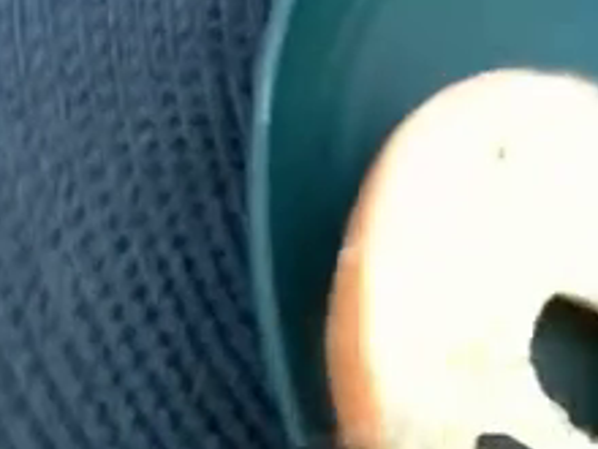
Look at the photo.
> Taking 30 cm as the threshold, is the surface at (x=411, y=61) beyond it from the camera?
no
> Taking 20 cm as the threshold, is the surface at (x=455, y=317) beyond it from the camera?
no
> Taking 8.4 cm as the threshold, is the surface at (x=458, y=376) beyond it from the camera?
yes
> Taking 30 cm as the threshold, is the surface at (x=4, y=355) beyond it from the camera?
no
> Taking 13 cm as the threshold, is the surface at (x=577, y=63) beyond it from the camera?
yes
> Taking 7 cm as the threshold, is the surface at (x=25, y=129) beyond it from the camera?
yes
